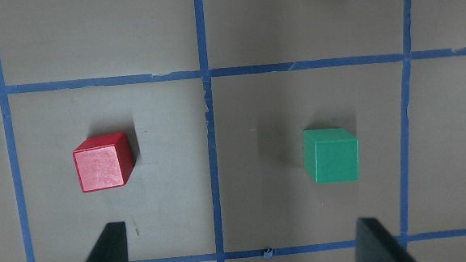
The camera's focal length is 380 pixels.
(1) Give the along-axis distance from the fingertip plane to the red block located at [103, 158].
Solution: Approximately 0.239 m.
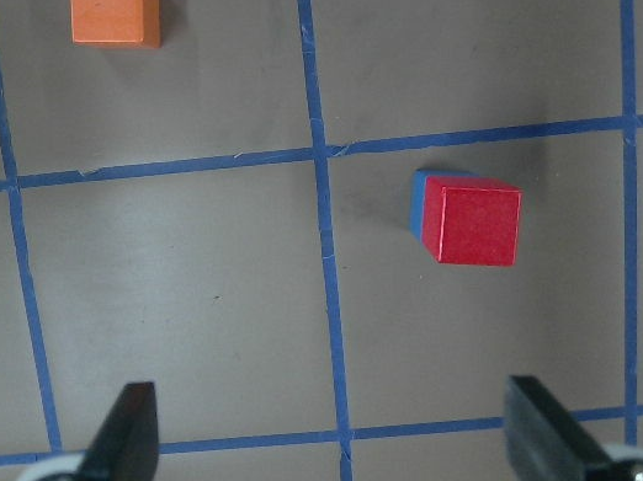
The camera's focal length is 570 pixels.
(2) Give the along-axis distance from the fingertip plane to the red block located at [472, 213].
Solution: Approximately 0.192 m.
